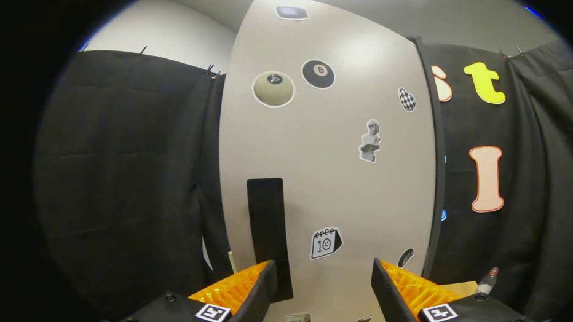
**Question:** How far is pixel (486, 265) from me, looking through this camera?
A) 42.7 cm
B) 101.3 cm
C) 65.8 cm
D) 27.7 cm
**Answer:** A

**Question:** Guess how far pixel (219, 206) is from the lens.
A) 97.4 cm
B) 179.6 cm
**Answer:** A

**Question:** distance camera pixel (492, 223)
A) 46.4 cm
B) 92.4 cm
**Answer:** A

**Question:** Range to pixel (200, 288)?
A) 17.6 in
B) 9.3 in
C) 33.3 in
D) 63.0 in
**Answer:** C

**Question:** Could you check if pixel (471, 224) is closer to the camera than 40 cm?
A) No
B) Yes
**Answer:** A

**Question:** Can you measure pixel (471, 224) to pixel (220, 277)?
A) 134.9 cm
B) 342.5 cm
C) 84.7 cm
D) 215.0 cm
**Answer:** A

